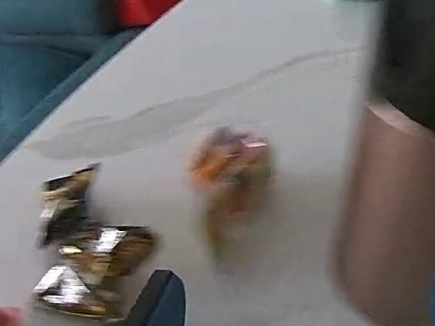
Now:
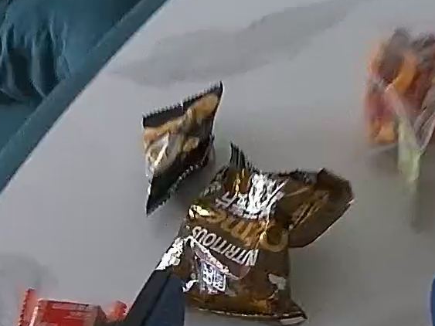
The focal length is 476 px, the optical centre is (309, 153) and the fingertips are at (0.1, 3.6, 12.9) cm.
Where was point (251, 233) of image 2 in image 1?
[98, 264]
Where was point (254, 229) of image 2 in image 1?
[100, 262]
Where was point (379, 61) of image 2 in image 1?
[198, 152]
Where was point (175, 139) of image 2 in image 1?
[63, 200]
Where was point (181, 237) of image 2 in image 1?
[57, 265]
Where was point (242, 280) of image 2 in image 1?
[92, 294]
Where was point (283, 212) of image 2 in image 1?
[117, 251]
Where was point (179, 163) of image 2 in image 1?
[60, 217]
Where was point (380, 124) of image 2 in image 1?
[195, 197]
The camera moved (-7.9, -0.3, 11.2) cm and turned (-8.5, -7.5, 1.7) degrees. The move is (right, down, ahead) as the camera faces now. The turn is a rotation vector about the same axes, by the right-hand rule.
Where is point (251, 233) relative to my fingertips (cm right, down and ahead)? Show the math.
Match in image 1: (98, 264)
Lens distortion: too large to triangulate
Estimated depth ≈ 22.0 cm
Right of the camera = (x - centre x) × depth / focal length = (251 - 309) × 22.0 / 476 = -2.7 cm
Down from the camera = (y - centre y) × depth / focal length = (233 - 153) × 22.0 / 476 = 3.7 cm
From the fingertips = (right, down, depth) - fingertips = (-2.7, 3.7, 22.0) - (0.1, 3.6, 12.9) = (-2.8, 0.1, 9.1) cm
Would the fingertips close on that exact spot? no
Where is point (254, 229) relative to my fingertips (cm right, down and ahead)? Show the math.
Match in image 1: (100, 262)
Lens distortion: too large to triangulate
Estimated depth ≈ 21.9 cm
Right of the camera = (x - centre x) × depth / focal length = (254 - 309) × 21.9 / 476 = -2.5 cm
Down from the camera = (y - centre y) × depth / focal length = (229 - 153) × 21.9 / 476 = 3.5 cm
From the fingertips = (right, down, depth) - fingertips = (-2.5, 3.5, 21.9) - (0.1, 3.6, 12.9) = (-2.6, -0.1, 9.0) cm
Would the fingertips close on that exact spot? no
